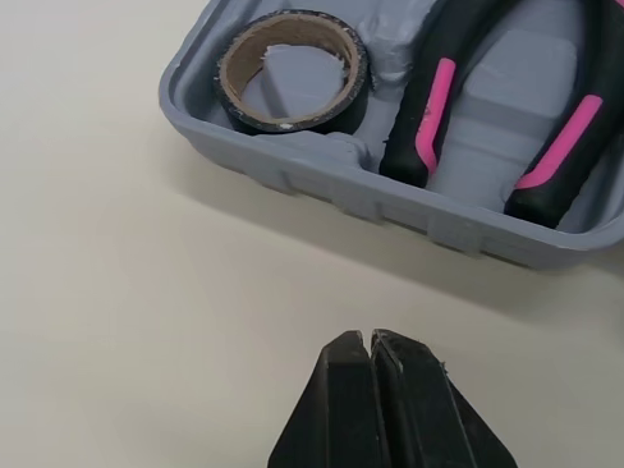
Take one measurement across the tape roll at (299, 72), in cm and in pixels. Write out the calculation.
Real span: about 4.1 cm
Edges: (216, 72), (367, 72)
Apparent span = 367 - 216 = 151 px
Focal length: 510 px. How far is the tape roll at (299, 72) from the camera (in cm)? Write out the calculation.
Distance from the camera = focal length * real span / apparent span = 510 * 4.1 / 151 = 13.8 cm
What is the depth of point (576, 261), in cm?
10.9
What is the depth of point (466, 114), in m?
0.133
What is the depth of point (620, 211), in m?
0.107
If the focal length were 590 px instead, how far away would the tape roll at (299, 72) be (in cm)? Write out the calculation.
Distance from the camera = focal length * real span / apparent span = 590 * 4.1 / 151 = 16.0 cm
